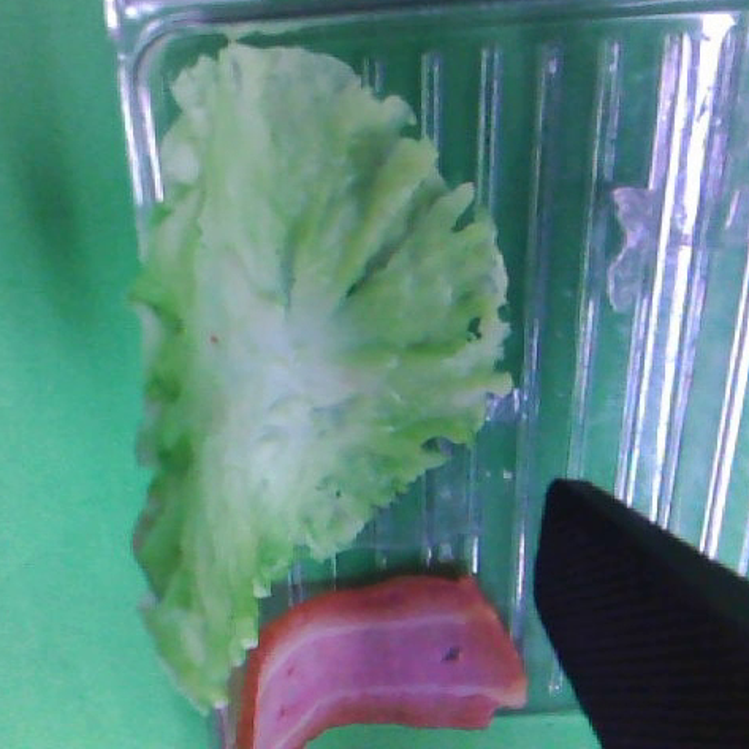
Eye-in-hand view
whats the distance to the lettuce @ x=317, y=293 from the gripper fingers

5.9 cm

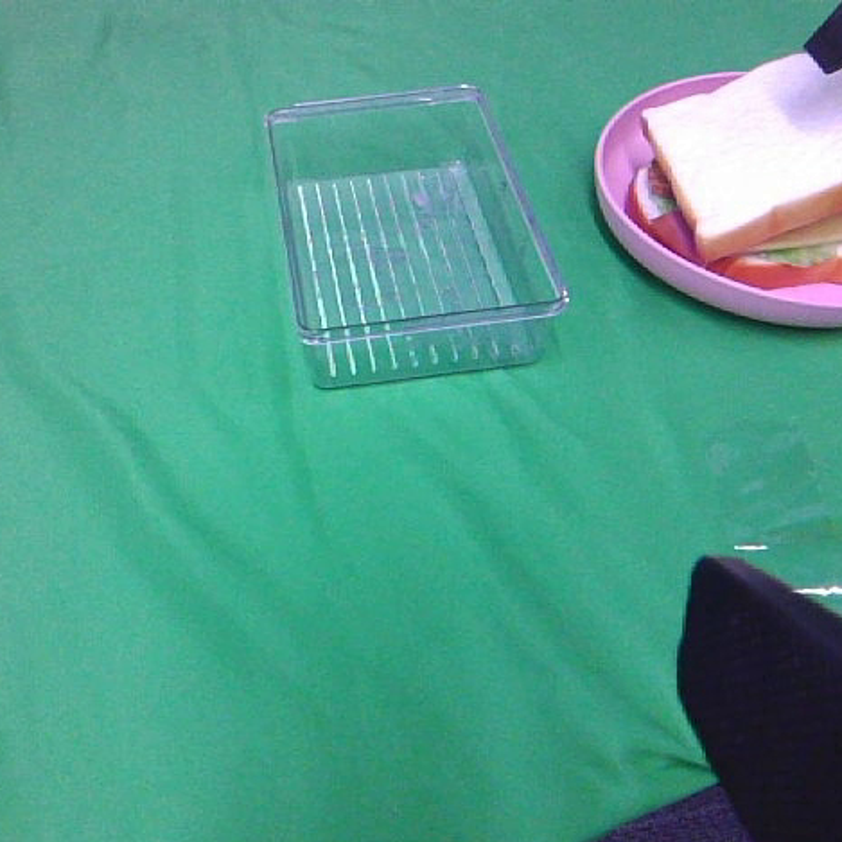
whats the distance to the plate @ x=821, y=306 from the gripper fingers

41.2 cm

